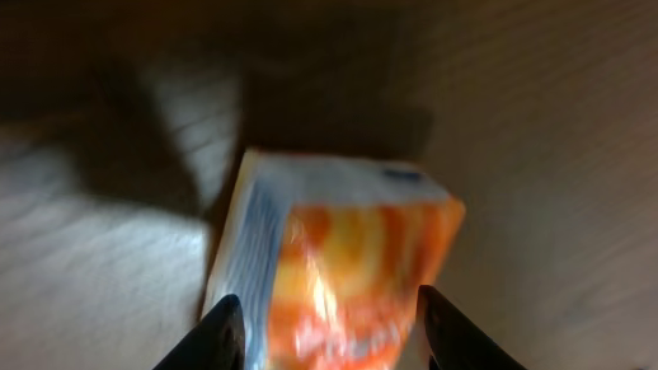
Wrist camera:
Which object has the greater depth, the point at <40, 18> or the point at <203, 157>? the point at <203, 157>
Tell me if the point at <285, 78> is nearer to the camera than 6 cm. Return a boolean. false
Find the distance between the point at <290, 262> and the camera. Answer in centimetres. 8.0 cm
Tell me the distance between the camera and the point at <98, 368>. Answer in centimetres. 12.1 cm
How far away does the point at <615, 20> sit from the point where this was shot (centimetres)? 13.1 cm
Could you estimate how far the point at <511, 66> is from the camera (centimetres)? 12.4 cm
